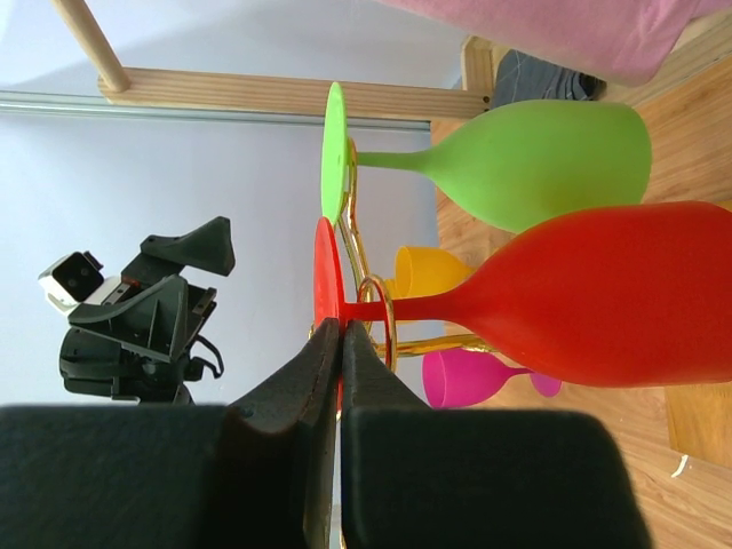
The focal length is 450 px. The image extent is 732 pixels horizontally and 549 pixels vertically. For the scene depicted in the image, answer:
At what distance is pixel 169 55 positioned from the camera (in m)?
0.779

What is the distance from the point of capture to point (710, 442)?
0.362 meters

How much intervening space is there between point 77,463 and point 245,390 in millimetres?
955

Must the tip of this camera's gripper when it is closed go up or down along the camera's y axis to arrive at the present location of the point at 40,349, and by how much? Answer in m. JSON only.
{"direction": "down", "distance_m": 0.131}

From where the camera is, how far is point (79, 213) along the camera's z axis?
89.4 cm

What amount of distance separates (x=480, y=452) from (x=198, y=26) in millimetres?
835

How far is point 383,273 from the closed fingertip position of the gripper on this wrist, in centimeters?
87.5

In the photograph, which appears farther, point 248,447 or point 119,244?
point 119,244

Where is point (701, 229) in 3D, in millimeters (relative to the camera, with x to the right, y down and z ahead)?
(130, -16, 169)

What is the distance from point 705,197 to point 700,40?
0.420 feet

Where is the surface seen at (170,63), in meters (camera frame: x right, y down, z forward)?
(-0.349, -0.378, 0.802)

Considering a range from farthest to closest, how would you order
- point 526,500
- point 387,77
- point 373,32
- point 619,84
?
point 387,77
point 373,32
point 619,84
point 526,500

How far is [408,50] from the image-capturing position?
0.798 m

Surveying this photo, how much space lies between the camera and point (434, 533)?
0.095 ft

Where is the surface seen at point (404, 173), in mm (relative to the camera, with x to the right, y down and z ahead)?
(99, -234, 1060)

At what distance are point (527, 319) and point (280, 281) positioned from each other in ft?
2.750

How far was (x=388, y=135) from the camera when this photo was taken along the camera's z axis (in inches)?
41.79

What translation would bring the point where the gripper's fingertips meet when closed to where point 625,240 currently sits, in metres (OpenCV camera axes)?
(0.107, -0.031, 0.021)

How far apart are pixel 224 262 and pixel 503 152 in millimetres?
324

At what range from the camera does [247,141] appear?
0.987 meters

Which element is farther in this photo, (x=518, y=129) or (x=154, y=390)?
(x=154, y=390)

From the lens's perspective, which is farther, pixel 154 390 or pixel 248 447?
pixel 154 390

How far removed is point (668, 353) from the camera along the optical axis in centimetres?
16.4

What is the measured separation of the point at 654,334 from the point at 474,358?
41.4 cm

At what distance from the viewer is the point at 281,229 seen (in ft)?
3.228

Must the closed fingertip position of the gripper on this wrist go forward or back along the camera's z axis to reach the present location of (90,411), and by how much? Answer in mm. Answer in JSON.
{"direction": "back", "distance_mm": 115}

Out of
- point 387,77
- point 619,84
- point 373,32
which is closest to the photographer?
point 619,84
